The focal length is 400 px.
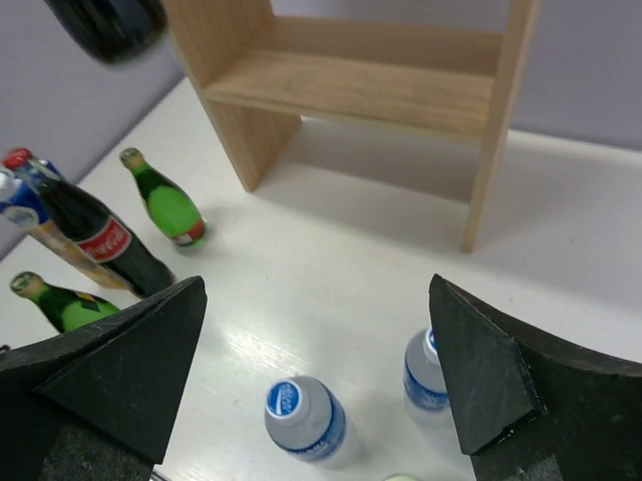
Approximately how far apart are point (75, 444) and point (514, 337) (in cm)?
9.4

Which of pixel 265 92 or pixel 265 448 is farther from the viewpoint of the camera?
pixel 265 92

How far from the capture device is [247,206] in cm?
69.2

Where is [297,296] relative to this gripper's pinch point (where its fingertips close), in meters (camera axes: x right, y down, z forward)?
(-0.040, 0.065, 0.426)

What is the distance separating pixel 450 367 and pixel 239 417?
1.444 ft

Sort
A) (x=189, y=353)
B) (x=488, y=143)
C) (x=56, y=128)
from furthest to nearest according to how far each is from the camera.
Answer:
(x=56, y=128)
(x=488, y=143)
(x=189, y=353)

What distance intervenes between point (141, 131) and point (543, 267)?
0.836 m

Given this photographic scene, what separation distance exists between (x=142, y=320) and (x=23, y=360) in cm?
3.0

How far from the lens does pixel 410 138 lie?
0.720 meters

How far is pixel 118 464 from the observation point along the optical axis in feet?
0.300

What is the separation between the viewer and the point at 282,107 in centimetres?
49.4

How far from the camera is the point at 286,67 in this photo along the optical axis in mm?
532

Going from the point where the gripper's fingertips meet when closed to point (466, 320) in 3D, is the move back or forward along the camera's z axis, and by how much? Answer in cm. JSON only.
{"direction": "back", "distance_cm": 4.2}

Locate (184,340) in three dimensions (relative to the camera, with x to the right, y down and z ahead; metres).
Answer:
(-0.048, 0.033, 0.129)

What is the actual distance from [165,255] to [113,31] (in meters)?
0.469

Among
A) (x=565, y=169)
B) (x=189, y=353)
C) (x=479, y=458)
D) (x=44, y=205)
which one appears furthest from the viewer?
(x=565, y=169)

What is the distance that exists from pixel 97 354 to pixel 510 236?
0.581 meters

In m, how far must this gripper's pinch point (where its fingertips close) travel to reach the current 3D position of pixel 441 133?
0.324

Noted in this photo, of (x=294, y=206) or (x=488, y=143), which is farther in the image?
(x=294, y=206)

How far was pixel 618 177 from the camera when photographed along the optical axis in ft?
1.959

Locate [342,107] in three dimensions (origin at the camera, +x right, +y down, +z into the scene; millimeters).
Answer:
(16, -154, 463)

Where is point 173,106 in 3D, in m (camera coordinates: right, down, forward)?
(-0.362, -0.306, 0.911)

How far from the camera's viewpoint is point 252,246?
641mm

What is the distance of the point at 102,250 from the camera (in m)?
0.494

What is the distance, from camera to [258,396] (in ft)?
1.650

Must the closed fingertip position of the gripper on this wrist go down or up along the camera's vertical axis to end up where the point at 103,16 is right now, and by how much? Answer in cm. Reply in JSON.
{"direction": "up", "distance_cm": 15.5}

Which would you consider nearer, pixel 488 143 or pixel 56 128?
pixel 488 143
